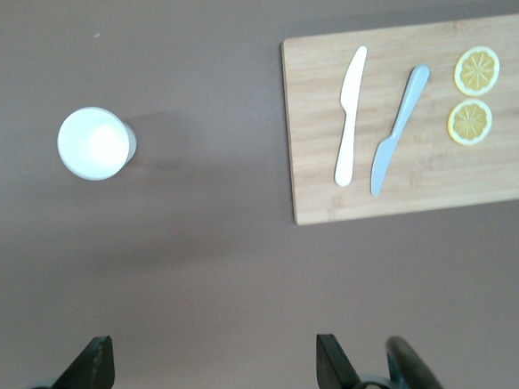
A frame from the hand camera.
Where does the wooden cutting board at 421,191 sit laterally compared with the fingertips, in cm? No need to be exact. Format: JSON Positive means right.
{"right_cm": 27}
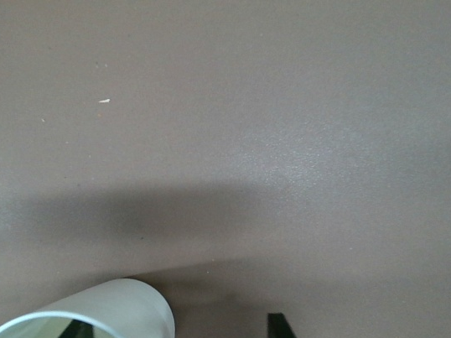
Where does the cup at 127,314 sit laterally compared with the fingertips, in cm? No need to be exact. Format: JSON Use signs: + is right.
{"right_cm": -2}
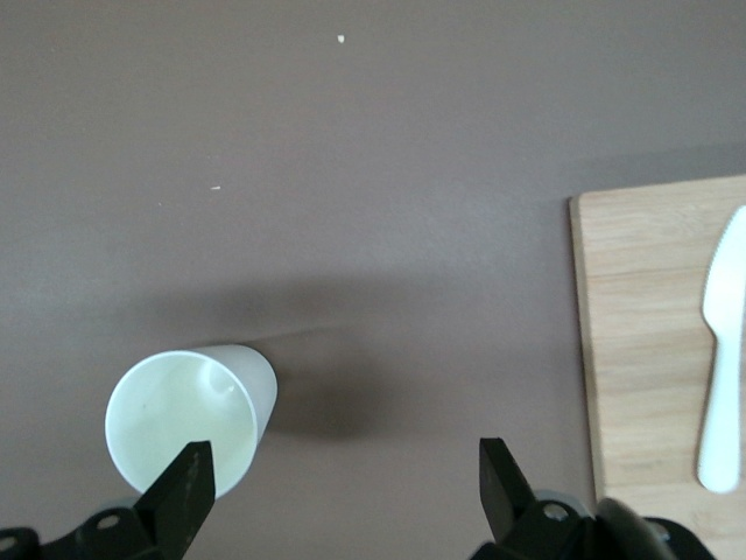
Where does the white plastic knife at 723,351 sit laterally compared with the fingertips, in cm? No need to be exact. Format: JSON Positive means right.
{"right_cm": 22}
